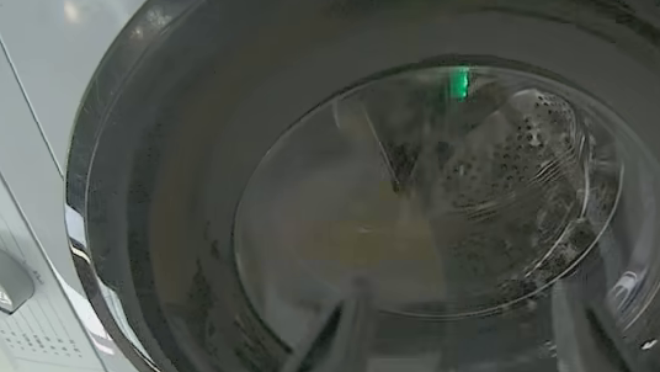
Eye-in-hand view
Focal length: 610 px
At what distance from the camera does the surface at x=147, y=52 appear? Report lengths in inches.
About 13.2 inches from the camera.

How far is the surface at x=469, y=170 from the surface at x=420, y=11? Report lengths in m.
Around 0.154 meters, point to point.

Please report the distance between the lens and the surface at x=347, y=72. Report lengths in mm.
330 millimeters from the camera.

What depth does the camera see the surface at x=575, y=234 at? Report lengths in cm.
44.7 centimeters or so.

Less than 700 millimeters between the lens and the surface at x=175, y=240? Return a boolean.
true

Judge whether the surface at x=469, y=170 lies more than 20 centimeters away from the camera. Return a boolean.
true

